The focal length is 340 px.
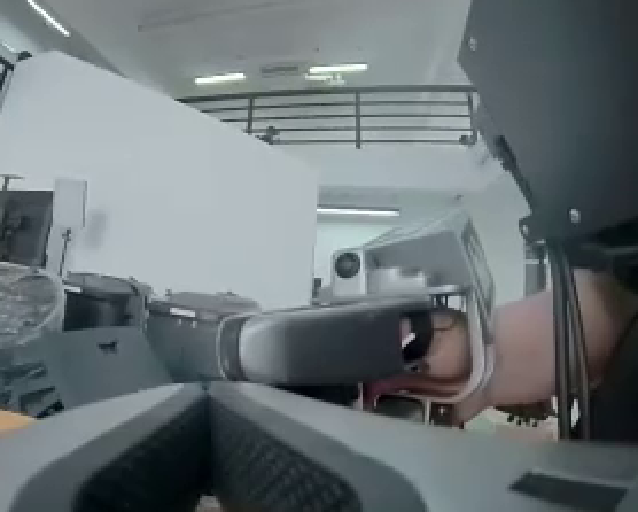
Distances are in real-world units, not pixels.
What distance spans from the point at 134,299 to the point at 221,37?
25.103 feet

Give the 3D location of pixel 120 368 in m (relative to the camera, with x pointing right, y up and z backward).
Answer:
(-0.877, -0.556, -1.398)

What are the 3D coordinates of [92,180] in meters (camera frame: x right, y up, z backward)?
(-2.709, 0.885, -3.492)

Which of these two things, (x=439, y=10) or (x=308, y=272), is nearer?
(x=308, y=272)

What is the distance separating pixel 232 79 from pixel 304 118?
4.228m

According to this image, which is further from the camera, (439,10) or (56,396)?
(439,10)

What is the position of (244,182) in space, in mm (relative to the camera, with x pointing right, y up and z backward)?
(-735, 742, -3379)

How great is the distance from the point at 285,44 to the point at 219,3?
205.7 cm

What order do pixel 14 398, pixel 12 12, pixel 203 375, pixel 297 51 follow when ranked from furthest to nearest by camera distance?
pixel 297 51, pixel 12 12, pixel 203 375, pixel 14 398

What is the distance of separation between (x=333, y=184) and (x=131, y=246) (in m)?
3.221

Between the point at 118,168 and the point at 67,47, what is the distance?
5776 mm

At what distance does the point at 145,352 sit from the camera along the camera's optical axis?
5.398ft

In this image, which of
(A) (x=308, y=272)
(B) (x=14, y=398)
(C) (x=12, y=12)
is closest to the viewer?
(B) (x=14, y=398)

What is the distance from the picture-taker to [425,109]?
597.9cm

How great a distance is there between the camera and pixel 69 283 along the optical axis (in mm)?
2163

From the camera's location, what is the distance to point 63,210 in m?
2.879

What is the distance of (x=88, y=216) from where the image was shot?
345.3 cm

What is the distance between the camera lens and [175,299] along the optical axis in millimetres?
2203

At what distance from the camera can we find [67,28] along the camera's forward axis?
495.5 cm

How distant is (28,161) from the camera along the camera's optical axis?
3.586m

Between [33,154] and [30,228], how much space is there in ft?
5.171

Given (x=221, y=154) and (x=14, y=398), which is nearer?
(x=14, y=398)

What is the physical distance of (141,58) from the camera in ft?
23.941
